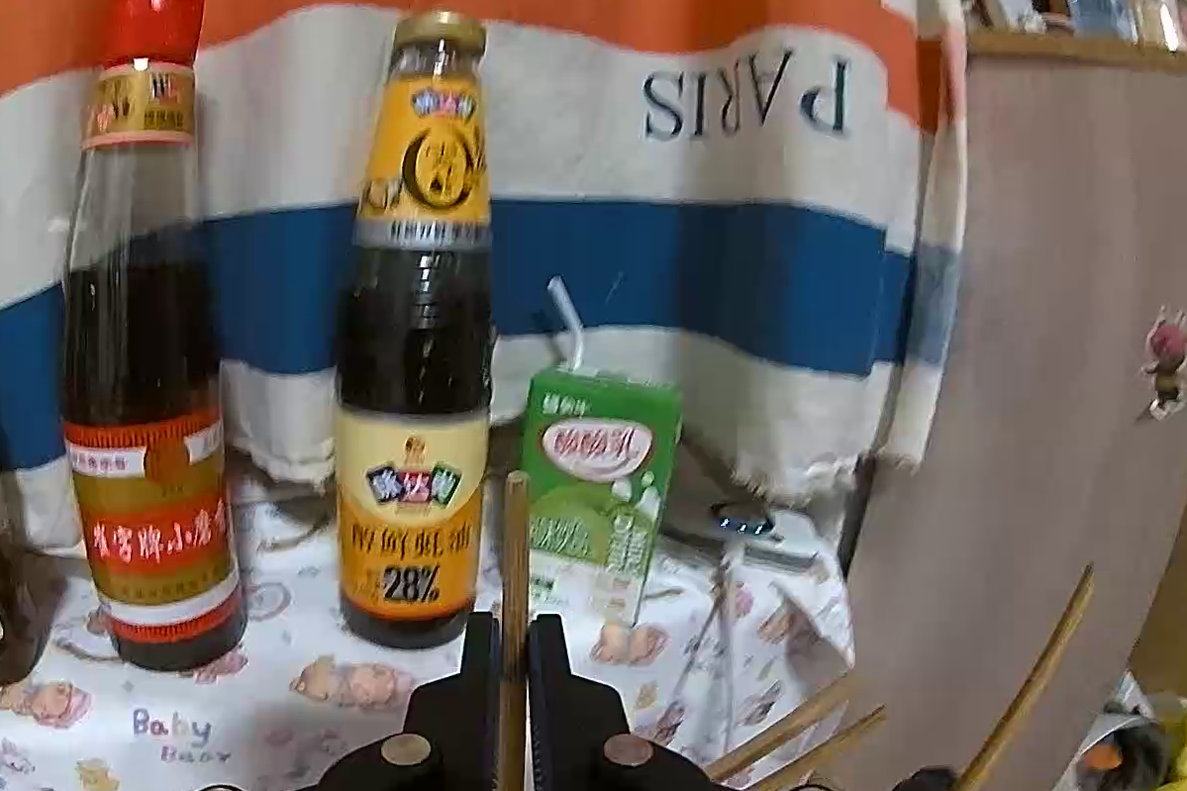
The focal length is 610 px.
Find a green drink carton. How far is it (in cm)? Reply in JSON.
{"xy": [598, 436], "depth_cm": 24.9}
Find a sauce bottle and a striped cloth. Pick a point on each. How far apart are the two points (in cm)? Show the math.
Sauce bottle: at (417, 338), depth ≈ 19.8 cm
Striped cloth: at (725, 74), depth ≈ 21.4 cm
Difference in the image plane ≈ 18.3 cm
Depth difference = 21.4 − 19.8 = 1.6 cm
Distance = √(difference in the image plane² + depth difference²) = √(18.3² + 1.6²) = 18.4 cm
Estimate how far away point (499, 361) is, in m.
0.274
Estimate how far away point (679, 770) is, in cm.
7.5
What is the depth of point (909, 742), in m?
0.294
